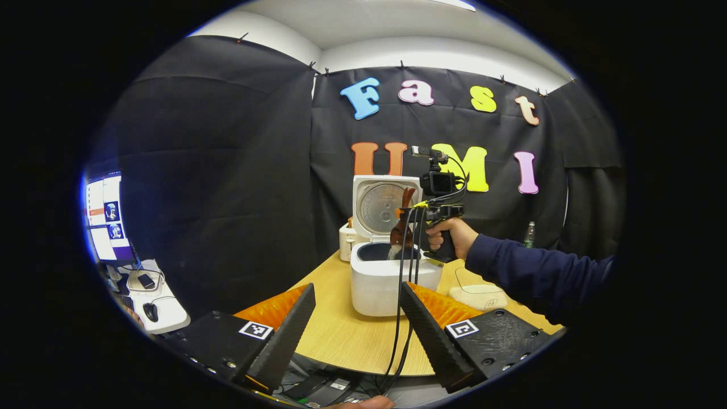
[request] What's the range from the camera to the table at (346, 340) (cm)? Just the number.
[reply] 29.4
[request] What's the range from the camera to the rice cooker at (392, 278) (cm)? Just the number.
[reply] 33.8
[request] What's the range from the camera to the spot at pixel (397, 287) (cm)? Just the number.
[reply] 34.4
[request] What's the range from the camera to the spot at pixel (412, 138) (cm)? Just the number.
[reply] 92.5
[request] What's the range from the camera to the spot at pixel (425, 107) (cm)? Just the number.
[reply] 87.2
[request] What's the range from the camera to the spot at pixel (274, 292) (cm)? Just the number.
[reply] 83.4
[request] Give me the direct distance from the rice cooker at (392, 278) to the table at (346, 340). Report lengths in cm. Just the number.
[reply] 19.8
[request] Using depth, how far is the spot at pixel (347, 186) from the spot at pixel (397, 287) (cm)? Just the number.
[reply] 75.7
